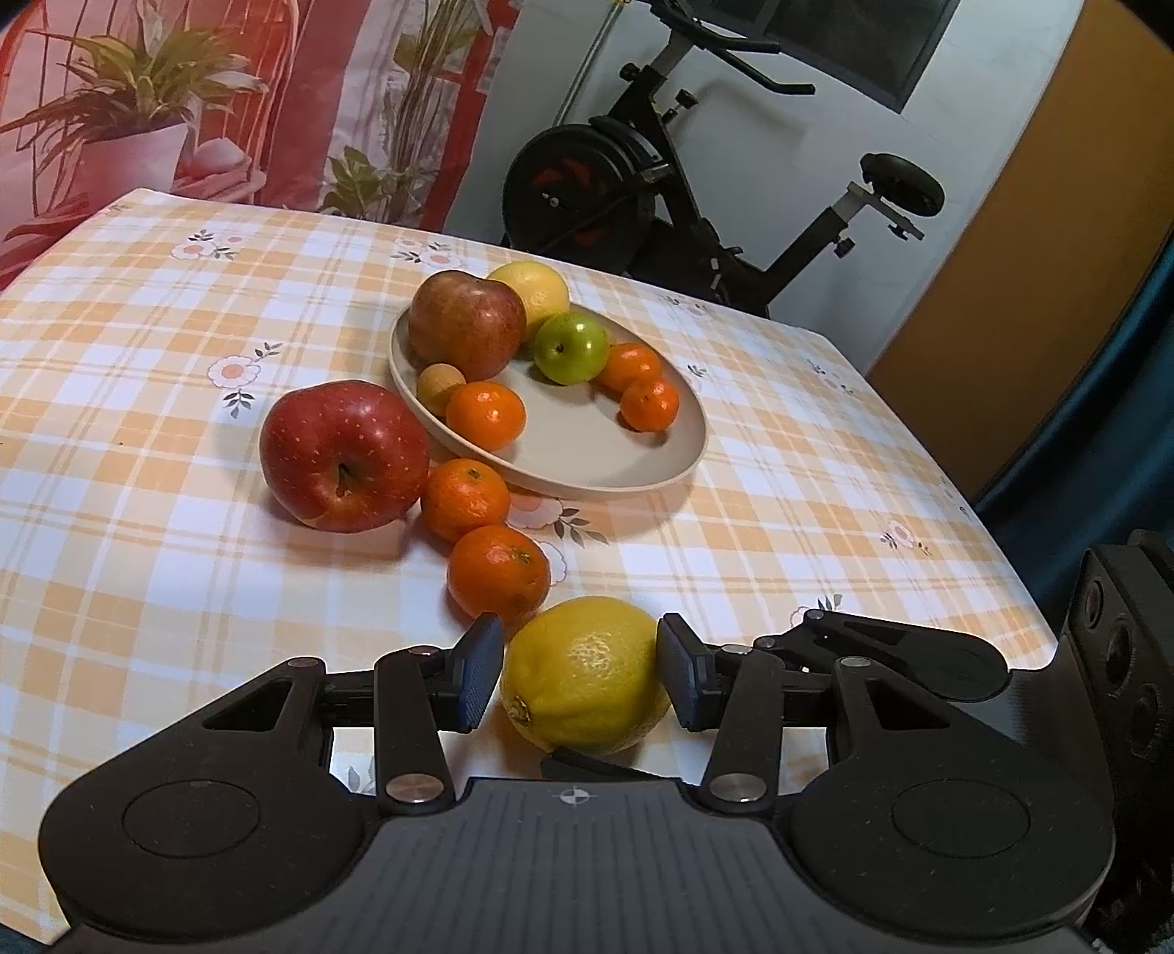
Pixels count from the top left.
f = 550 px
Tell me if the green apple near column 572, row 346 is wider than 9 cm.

no

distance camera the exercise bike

128.3 cm

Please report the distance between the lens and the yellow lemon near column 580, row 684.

14.0 cm

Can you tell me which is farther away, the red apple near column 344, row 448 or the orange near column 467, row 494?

the orange

